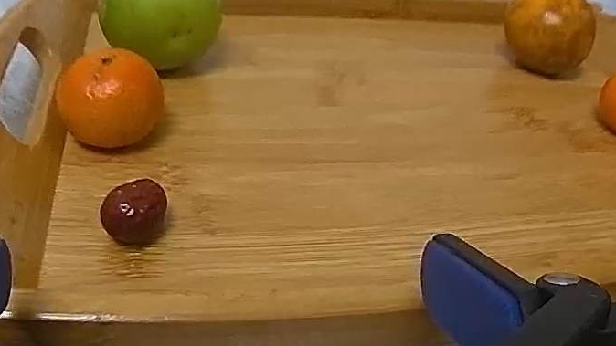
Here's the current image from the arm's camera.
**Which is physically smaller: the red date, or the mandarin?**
The red date.

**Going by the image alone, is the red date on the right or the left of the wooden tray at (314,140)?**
Left.

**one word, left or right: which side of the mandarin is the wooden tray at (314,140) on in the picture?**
Right.

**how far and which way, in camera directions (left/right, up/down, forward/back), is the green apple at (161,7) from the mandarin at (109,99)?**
Right: 0.6 inches, up: 1.5 inches and forward: 1.9 inches.

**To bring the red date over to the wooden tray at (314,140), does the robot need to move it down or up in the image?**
Up.

